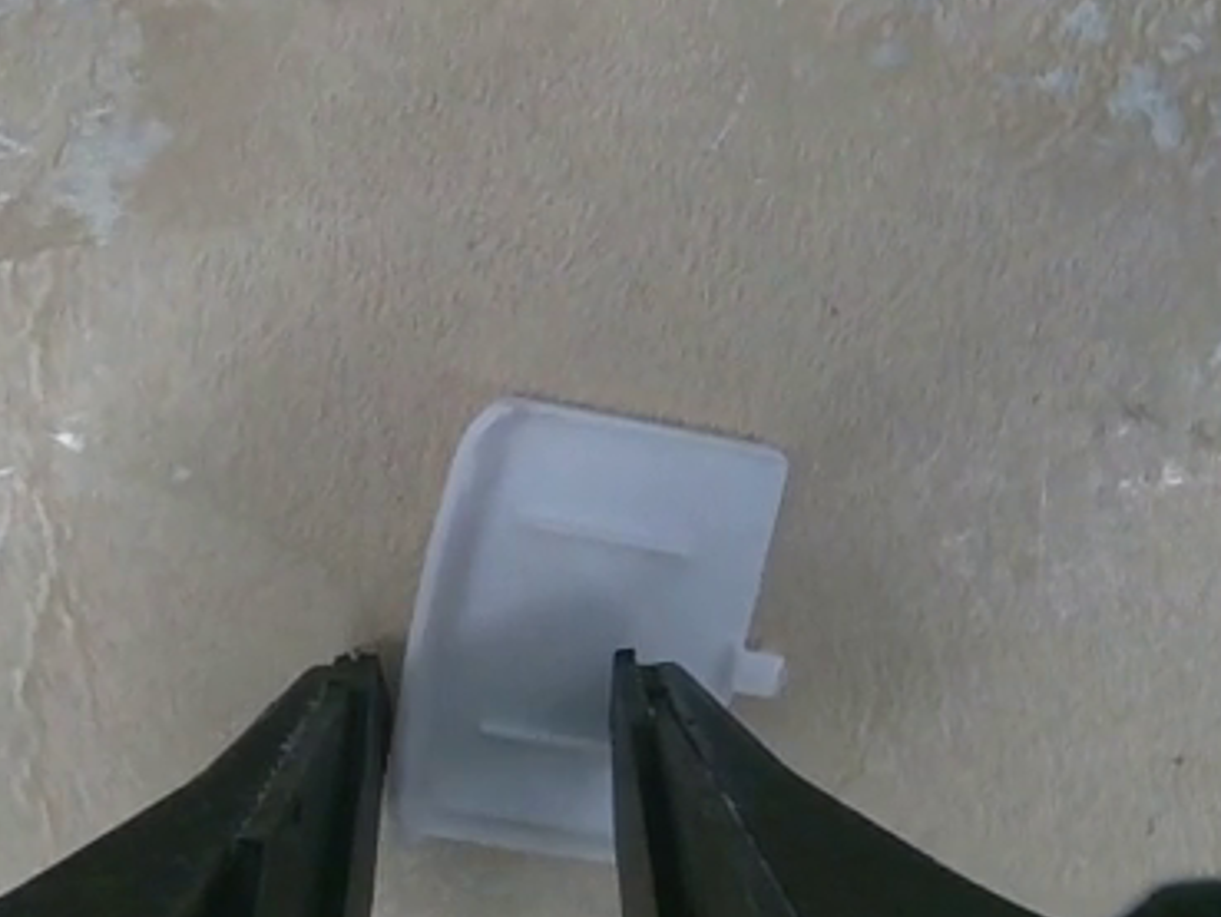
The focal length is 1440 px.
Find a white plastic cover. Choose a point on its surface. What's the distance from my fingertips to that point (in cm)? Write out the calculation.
Where the fingertips would meet: at (498, 692), depth ≈ 14.8 cm
White plastic cover: at (600, 534), depth ≈ 15.0 cm
Forward = object depth − fingertip depth = 15.0 − 14.8 = 0.2 cm
Right of the fingertips ≈ 1.1 cm
Down from the fingertips ≈ -1.6 cm
Distance = √(forward² + right² + down²) = √(0.2² + 1.1² + (-1.6)²) = 2.0 cm
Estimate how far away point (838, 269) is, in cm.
14.9
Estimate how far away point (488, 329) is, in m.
0.148
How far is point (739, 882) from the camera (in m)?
0.086
